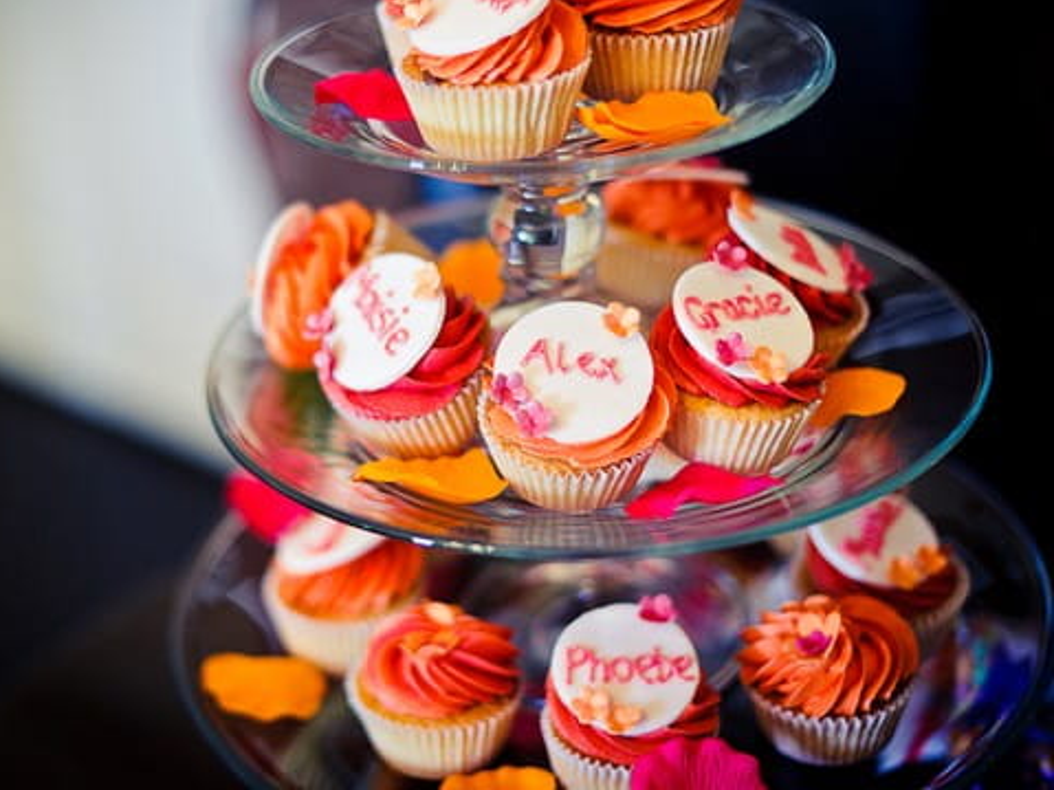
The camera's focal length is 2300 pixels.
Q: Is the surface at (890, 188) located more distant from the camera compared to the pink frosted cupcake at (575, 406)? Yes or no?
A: Yes.
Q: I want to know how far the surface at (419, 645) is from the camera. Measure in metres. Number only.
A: 0.851
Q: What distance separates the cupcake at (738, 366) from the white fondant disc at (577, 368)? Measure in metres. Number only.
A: 0.056
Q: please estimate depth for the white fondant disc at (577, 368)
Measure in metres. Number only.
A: 0.779
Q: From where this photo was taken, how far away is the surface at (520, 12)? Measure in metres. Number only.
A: 0.767
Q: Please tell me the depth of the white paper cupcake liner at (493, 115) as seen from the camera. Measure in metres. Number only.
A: 0.778
